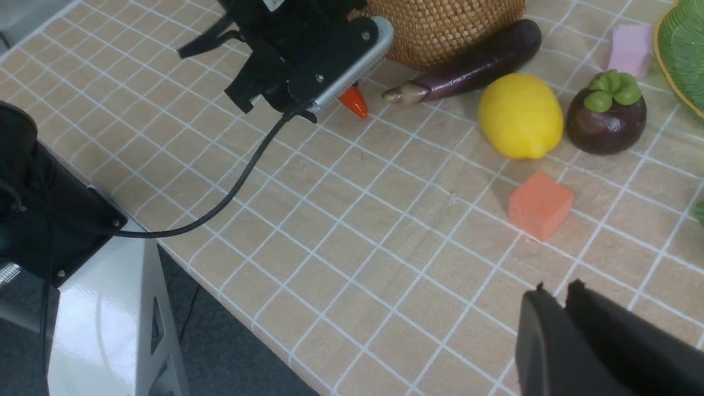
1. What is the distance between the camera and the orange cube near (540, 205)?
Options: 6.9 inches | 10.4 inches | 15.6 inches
15.6 inches
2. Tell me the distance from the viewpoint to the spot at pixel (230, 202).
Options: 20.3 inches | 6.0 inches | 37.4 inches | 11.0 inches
20.3 inches
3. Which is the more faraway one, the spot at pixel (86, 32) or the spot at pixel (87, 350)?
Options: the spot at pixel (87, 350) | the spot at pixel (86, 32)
the spot at pixel (86, 32)
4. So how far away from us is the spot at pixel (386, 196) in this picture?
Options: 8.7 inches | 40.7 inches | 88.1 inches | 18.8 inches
18.8 inches
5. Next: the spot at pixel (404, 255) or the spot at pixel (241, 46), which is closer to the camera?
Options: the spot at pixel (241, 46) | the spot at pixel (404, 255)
the spot at pixel (404, 255)
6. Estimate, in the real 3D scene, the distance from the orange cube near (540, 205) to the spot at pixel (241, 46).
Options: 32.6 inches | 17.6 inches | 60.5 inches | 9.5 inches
17.6 inches
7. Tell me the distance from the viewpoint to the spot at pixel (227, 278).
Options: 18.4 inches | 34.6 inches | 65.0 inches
18.4 inches
